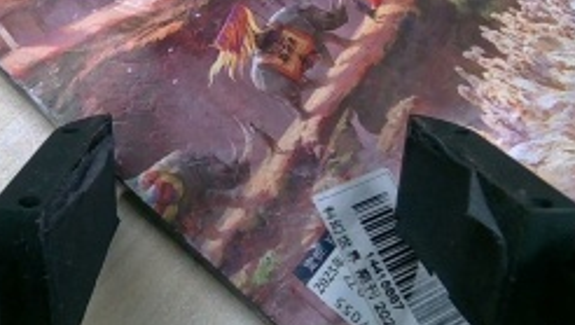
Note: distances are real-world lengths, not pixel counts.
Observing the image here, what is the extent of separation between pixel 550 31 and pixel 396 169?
7.4cm

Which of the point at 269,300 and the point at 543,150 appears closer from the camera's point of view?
the point at 269,300

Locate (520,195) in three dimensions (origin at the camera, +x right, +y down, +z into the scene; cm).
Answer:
(3.2, 0.4, 7.5)

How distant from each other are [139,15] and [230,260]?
7.0 cm

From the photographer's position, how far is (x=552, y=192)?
76 millimetres

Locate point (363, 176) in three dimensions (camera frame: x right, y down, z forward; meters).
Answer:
(0.018, 0.003, 0.130)

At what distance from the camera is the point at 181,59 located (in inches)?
5.12

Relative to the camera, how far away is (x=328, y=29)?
0.475ft

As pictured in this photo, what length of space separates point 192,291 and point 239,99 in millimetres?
50

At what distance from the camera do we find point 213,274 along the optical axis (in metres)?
0.110

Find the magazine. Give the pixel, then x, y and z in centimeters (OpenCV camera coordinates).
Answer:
[307, 24], at (0.5, -3.9, 14.3)

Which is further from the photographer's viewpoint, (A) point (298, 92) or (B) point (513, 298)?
(A) point (298, 92)

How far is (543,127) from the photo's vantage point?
0.488ft

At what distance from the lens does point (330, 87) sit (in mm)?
138

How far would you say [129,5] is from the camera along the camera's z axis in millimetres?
133

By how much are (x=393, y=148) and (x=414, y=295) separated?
38 mm

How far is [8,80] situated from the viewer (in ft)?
0.380

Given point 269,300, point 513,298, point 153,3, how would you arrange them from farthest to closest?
point 153,3, point 269,300, point 513,298
